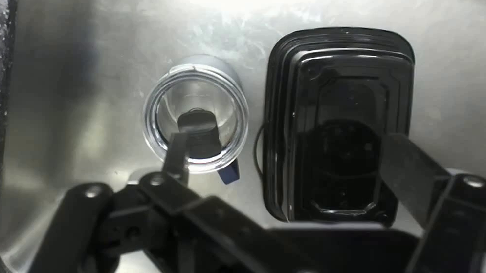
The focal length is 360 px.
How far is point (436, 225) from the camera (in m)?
0.087
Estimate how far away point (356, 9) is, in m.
0.370
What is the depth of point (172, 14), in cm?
37.8
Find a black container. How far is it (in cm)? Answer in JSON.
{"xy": [340, 69], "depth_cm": 34.0}
